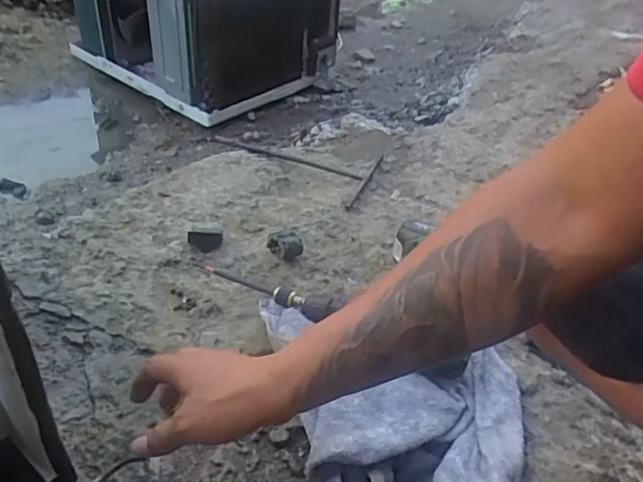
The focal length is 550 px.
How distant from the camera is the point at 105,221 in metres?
0.812

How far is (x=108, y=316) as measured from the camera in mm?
683

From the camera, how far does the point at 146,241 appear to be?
792 mm

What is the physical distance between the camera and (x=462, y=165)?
40.41 inches

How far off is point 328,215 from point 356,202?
5.9cm

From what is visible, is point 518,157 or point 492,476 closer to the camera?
point 492,476

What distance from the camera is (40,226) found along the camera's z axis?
43.66 inches

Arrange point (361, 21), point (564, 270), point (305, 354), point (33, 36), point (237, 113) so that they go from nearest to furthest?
point (564, 270)
point (305, 354)
point (237, 113)
point (33, 36)
point (361, 21)

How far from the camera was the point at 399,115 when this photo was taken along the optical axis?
147.5 centimetres

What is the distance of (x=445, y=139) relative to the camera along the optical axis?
1.102 metres

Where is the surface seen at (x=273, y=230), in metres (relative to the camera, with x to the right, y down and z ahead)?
(-0.074, -0.017, 0.850)

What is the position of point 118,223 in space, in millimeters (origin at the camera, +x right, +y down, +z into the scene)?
(-299, -25, 815)

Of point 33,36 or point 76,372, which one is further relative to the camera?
point 33,36

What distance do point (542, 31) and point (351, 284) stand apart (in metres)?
1.323

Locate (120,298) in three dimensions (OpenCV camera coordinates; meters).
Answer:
(-0.258, 0.073, 0.710)

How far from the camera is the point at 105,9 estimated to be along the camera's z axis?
5.291ft

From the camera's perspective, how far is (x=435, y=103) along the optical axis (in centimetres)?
151.3

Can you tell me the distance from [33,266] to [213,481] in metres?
0.389

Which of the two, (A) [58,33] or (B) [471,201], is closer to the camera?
(B) [471,201]

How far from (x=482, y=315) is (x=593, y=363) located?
0.410ft

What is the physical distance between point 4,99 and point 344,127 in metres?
0.983

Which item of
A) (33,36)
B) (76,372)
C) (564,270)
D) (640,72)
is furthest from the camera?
(33,36)

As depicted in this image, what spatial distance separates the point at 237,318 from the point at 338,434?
0.702ft
